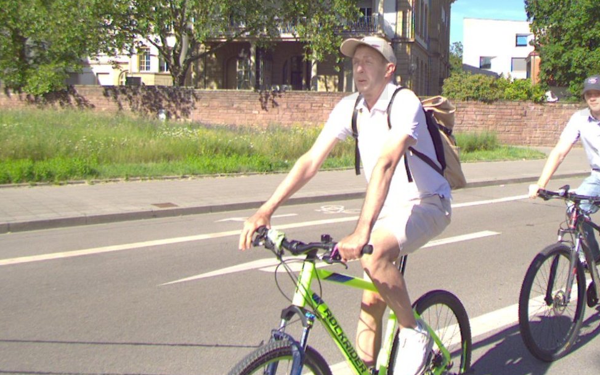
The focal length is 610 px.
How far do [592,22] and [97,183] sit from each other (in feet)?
109

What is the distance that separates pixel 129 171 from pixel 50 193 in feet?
7.38

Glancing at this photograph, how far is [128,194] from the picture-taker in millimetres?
10602

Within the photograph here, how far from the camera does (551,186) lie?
4280mm

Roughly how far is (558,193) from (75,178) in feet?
31.8

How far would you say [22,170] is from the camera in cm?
1121

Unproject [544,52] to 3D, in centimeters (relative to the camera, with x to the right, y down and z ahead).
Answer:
(2438, -1294, 5878)

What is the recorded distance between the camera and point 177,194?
10.7 meters

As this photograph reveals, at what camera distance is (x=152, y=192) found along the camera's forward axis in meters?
10.9

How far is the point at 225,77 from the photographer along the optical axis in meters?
45.6

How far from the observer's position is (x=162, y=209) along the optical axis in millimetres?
9587

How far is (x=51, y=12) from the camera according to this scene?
28.3 metres

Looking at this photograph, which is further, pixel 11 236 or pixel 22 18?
pixel 22 18

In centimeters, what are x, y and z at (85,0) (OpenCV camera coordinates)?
(-1036, -877, 2938)

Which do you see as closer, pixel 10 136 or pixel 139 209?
pixel 139 209

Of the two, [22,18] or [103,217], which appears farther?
[22,18]

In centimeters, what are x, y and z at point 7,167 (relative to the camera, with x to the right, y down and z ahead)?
(-523, -38, 1120)

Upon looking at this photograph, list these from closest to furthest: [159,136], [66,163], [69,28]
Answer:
1. [66,163]
2. [159,136]
3. [69,28]

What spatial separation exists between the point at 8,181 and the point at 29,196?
4.35 feet

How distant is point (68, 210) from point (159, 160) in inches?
214

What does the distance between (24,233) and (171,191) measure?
3.21 meters

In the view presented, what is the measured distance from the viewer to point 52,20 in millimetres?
27818

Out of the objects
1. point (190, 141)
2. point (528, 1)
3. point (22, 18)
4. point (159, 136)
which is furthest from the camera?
point (528, 1)
